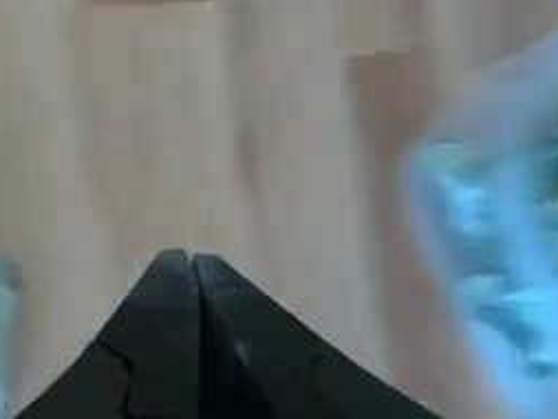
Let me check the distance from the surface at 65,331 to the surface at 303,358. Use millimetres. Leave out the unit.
108
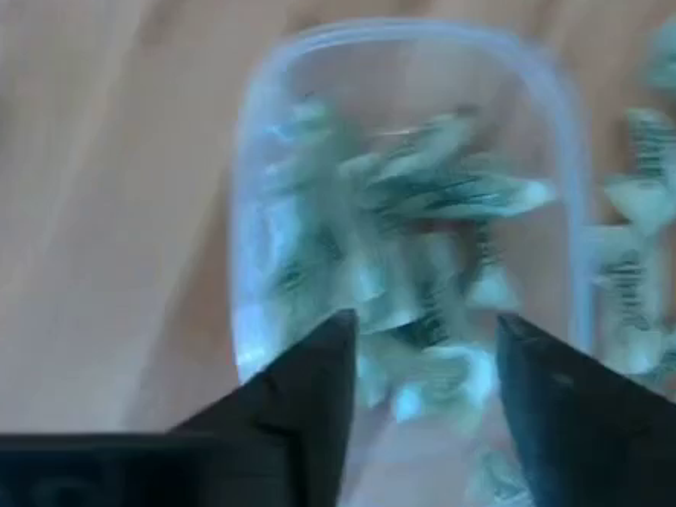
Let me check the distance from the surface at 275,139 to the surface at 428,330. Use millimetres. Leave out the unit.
85
